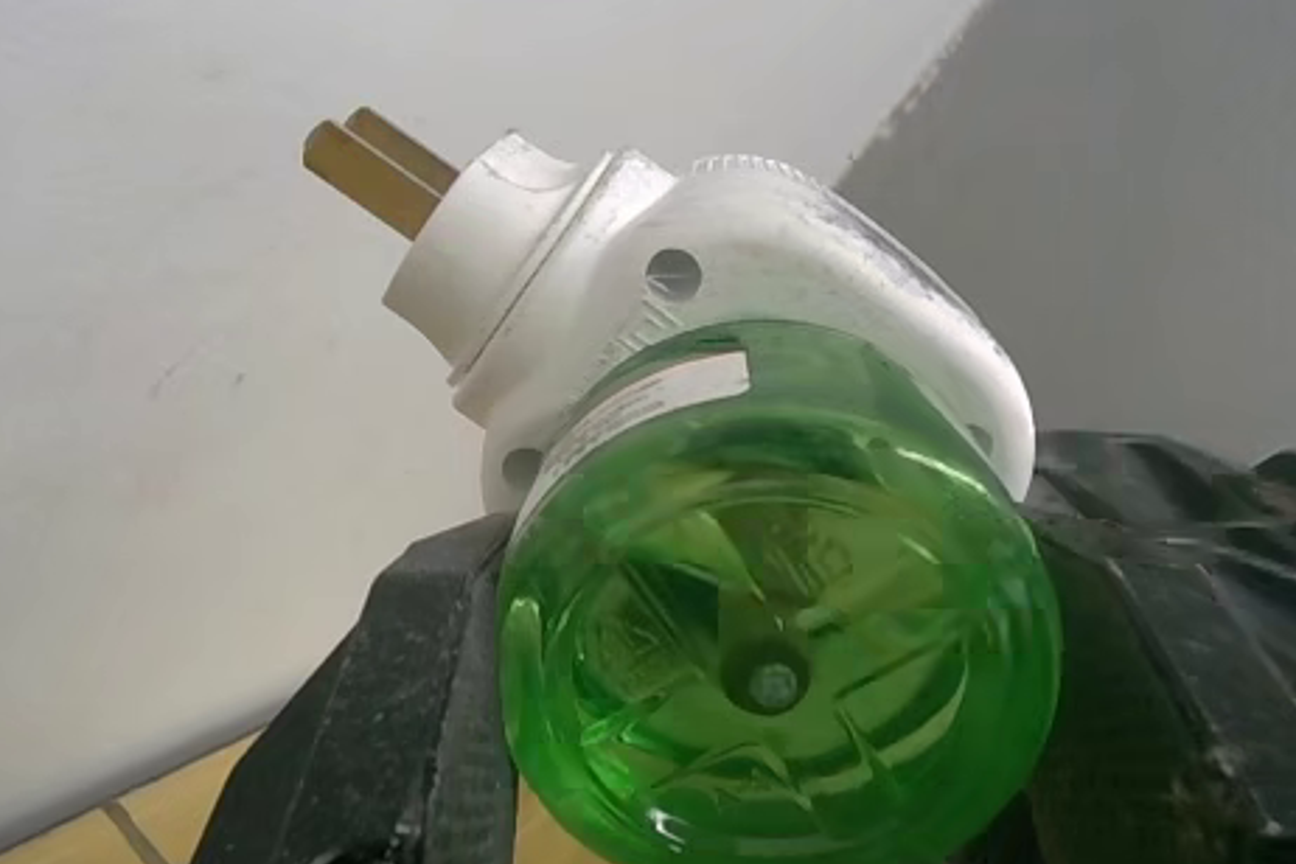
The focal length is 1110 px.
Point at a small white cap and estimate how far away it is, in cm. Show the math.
Position in the image: (453, 284)
Edges: (424, 331), (536, 150)
Size in pixels = sqrt((536 - 424)^2 + (331 - 150)^2) = 213 px
Actual size ≈ 2.1 cm
Distance from the camera = focal length * actual size / size in pixels = 1110 * 2.1 / 213 = 10.9 cm
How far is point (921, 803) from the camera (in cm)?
8.6
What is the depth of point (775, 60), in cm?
48.6
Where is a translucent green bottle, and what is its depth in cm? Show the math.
Position in the image: (781, 640)
Edges: (503, 612), (1056, 612)
Size in pixels = 1056 - 503 = 553 px
Actual size ≈ 4.1 cm
Distance from the camera = focal length * actual size / size in pixels = 1110 * 4.1 / 553 = 8.2 cm
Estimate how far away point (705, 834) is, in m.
0.088
